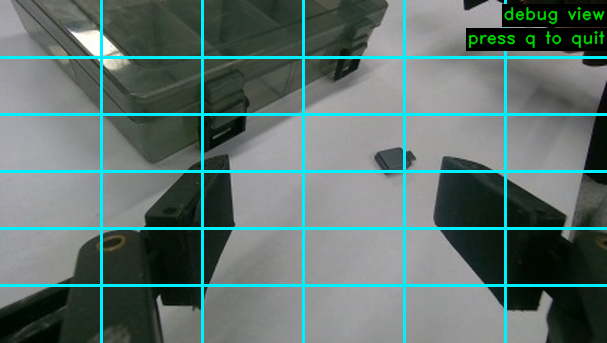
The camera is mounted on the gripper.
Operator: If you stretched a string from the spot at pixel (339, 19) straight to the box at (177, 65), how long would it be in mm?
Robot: 113
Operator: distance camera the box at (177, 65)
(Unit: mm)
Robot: 133
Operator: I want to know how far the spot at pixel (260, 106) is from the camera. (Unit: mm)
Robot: 194
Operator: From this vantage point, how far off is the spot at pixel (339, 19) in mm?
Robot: 198
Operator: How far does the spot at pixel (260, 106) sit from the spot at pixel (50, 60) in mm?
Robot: 121
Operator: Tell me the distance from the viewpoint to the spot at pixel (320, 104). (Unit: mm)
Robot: 217
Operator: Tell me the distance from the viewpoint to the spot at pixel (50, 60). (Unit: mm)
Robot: 176
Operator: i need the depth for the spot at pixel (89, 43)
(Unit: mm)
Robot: 128
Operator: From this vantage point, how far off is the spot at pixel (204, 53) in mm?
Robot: 142
